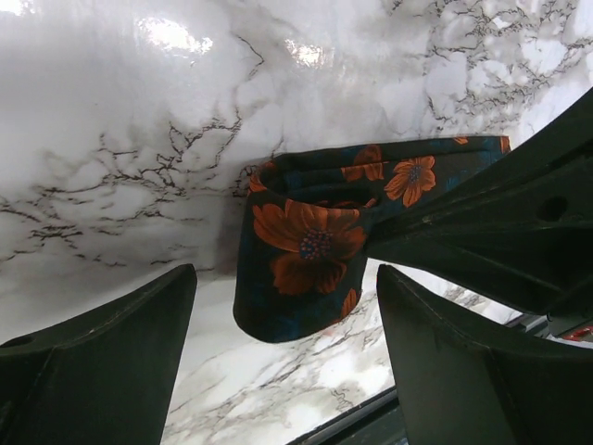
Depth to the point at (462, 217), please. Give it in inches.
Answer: 5.4 inches
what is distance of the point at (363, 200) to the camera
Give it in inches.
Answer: 7.8 inches
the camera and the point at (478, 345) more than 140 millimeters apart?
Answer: nope
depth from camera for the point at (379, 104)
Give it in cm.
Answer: 19.9 centimeters
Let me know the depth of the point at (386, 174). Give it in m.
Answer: 0.208 meters
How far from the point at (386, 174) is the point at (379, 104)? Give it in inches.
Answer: 1.5 inches
